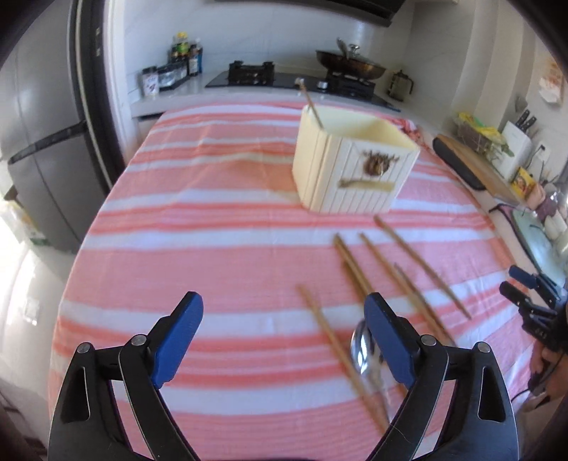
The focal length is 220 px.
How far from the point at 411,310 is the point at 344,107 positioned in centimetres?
62.0

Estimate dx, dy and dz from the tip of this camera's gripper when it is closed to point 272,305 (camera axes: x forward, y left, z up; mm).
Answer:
(93, 10, -39)

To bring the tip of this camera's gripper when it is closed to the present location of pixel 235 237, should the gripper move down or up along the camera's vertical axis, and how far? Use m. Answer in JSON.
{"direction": "up", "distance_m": 0.032}

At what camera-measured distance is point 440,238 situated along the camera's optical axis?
322 millimetres

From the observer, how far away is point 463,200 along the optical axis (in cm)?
41.3

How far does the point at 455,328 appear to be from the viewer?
0.212 metres

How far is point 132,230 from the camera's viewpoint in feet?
0.850

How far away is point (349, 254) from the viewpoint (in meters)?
0.273

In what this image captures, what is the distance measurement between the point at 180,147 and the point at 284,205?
0.930ft

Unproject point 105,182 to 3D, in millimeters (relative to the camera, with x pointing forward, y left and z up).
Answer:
(633, 691, 206)

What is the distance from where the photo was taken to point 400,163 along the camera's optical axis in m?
0.259

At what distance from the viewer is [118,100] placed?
16.99 inches

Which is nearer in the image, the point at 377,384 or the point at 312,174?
the point at 377,384

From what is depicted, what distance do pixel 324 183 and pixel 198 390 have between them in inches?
10.95

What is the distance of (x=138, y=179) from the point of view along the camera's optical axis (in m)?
0.333

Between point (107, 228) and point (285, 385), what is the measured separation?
32.1 centimetres

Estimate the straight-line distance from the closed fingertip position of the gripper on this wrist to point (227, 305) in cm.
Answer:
11.0

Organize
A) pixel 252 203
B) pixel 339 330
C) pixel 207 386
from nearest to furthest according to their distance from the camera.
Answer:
pixel 207 386, pixel 339 330, pixel 252 203

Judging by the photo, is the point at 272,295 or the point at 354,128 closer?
the point at 272,295

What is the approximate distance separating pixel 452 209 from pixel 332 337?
411mm

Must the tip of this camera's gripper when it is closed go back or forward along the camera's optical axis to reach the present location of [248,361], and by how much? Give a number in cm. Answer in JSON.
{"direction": "forward", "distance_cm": 5.1}

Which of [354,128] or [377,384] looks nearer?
[377,384]

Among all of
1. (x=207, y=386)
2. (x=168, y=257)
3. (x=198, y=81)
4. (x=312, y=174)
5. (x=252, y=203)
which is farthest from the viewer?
(x=198, y=81)

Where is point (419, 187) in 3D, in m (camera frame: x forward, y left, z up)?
(0.416, -0.307, 0.107)

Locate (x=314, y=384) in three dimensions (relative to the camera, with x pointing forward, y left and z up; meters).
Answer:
(0.171, -0.031, -0.142)

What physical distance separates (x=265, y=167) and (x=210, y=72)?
91.2cm

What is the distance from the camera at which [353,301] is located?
23.5 centimetres
